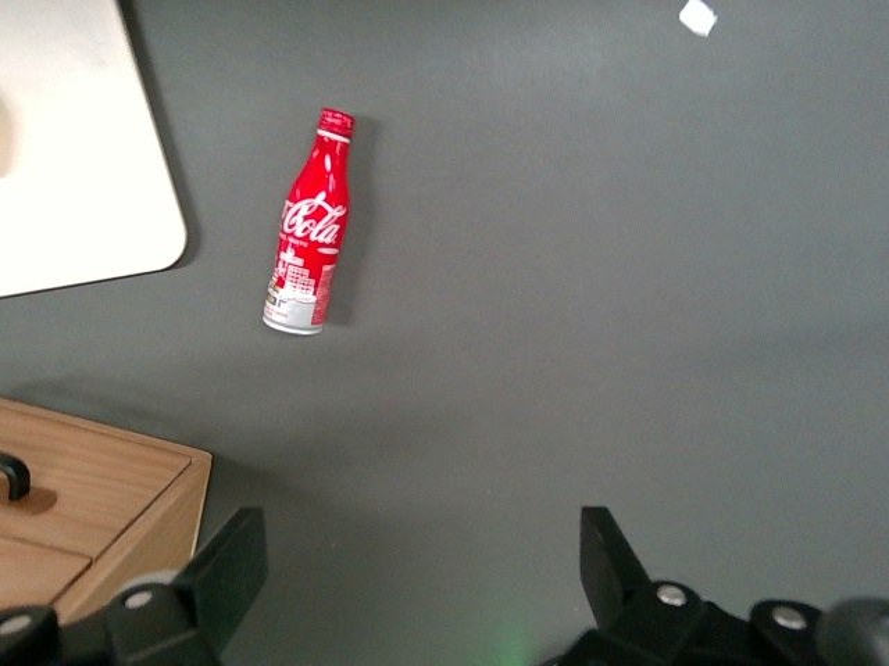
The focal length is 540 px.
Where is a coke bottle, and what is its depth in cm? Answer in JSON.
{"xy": [316, 207], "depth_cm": 42.9}
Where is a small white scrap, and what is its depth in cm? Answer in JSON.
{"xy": [696, 21], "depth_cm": 43.6}
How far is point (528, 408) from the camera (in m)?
0.529
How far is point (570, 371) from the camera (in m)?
0.519
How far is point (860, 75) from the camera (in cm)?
44.8
